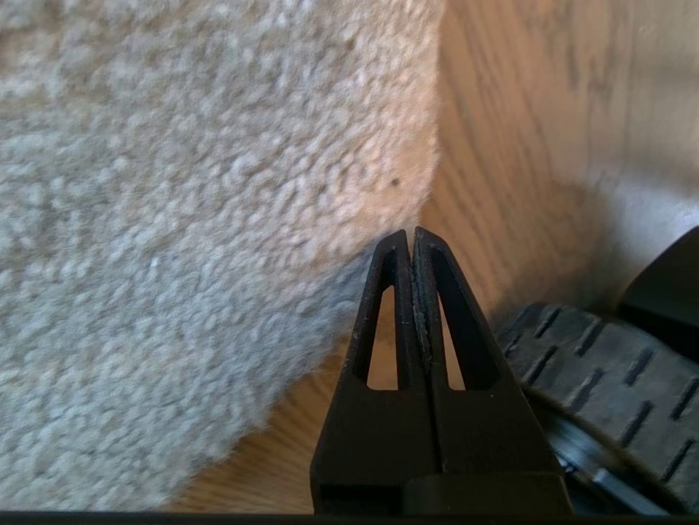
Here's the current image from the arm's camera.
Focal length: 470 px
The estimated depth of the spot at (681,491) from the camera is 192 mm.
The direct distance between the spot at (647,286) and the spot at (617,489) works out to 174 mm.
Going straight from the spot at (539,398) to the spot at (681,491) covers 66 mm.
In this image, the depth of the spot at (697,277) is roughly 330 mm.
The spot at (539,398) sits 219 mm from the camera.
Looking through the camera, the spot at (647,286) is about 331 mm away.
